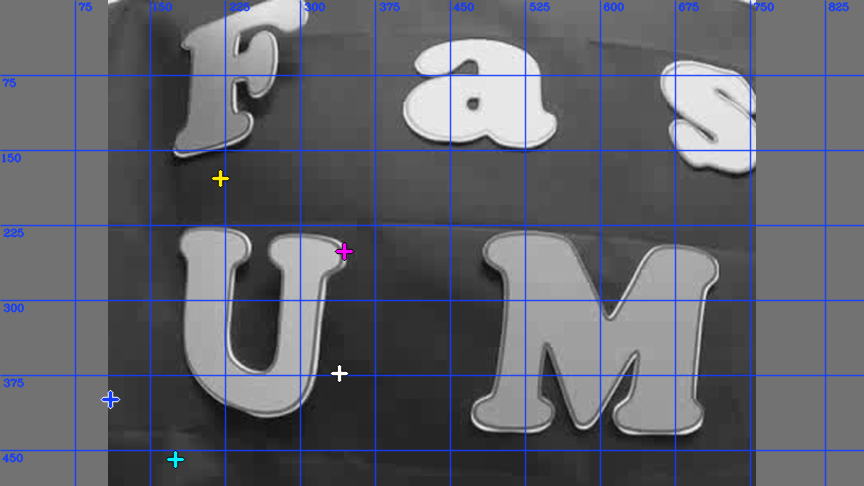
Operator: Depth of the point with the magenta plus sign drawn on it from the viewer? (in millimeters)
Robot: 830 millimetres
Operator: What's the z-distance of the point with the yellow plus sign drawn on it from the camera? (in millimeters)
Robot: 866 millimetres
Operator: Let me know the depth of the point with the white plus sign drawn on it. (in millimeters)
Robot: 798 millimetres
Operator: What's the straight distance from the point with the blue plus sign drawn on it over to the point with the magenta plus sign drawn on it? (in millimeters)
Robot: 528 millimetres
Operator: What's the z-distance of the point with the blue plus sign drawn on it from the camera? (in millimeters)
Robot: 757 millimetres
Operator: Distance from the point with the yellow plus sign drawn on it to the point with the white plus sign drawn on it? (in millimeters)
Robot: 447 millimetres
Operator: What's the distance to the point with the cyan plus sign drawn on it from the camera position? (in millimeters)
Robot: 770 millimetres
